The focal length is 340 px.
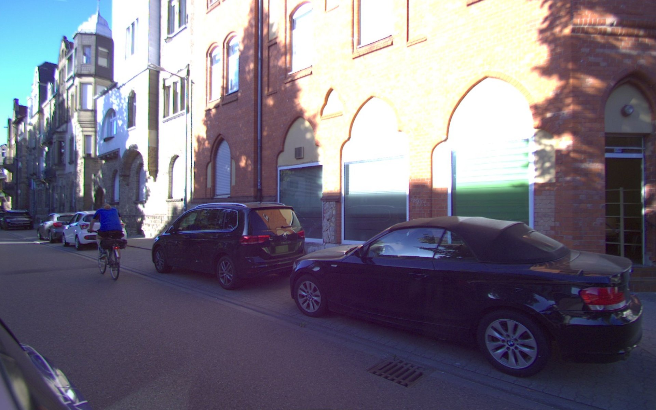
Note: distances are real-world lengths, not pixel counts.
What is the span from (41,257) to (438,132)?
42.8 ft

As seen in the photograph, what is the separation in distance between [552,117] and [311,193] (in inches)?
1464

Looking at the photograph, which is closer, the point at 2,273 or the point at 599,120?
the point at 599,120

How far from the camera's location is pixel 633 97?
20.4 ft

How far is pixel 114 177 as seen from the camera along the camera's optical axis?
22076 mm

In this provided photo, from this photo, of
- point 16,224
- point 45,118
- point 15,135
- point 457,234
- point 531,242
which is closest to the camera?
point 531,242

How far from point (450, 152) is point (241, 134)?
7.42 m

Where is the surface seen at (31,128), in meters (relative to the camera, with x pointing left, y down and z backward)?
(35.62, -8.98, -41.69)

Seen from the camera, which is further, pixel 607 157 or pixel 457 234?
pixel 607 157

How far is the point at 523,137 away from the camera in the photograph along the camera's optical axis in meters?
6.47

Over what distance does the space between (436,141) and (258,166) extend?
20.3 feet

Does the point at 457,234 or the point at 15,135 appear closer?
the point at 457,234

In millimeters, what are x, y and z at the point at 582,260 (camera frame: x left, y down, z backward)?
(-2336, 497, -3070)

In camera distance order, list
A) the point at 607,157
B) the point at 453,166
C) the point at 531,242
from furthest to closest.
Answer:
the point at 453,166, the point at 607,157, the point at 531,242

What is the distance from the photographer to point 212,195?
13.4m

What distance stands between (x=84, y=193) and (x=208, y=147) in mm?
18939

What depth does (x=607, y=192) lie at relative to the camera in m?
5.90

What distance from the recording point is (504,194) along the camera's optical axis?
24.2 m

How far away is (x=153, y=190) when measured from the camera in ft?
57.6

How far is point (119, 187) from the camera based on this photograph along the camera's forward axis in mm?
20937

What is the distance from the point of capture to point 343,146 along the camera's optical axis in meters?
9.37

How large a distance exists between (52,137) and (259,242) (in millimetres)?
38955

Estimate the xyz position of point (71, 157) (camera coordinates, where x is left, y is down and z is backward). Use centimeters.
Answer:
(2162, -387, -2933)
